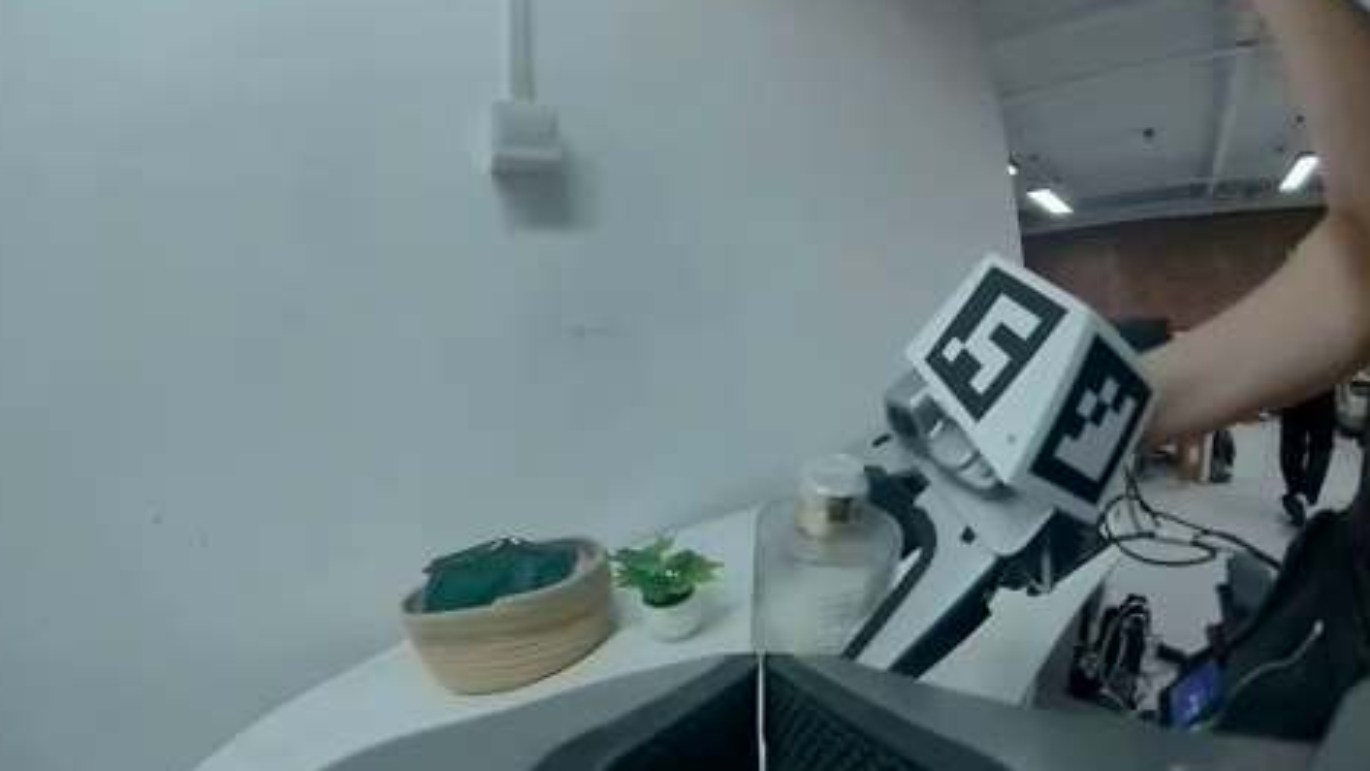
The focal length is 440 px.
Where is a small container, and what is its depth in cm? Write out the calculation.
Location: (827, 551)
Edge pixels: (758, 551), (900, 557)
Span in the image = sqrt((900 - 758)**2 + (557 - 551)**2) = 142 px
Real span ~ 6.2 cm
Depth = focal length * real span / span in the image = 440 * 6.2 / 142 = 19.2 cm
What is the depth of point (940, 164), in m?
1.23
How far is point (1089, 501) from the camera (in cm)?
14.5
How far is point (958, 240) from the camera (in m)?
1.31
